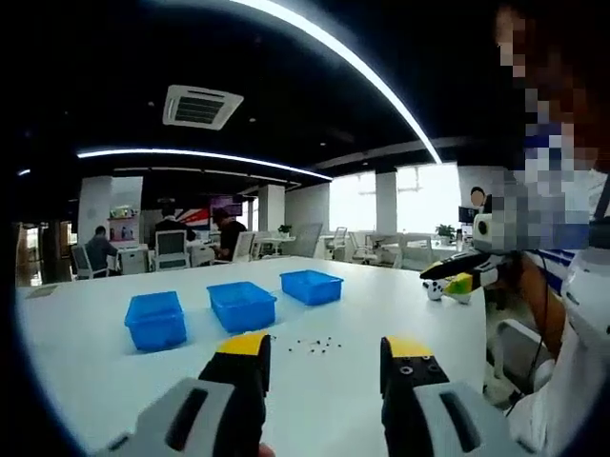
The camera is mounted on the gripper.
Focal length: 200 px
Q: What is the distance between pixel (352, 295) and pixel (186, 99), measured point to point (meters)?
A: 2.51m
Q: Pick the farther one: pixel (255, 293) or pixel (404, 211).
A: pixel (404, 211)
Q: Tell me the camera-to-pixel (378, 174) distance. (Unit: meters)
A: 4.52m
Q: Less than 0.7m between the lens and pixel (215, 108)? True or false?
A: false
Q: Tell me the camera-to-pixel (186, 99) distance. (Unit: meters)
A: 1.41m
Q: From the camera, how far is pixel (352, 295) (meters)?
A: 0.57m
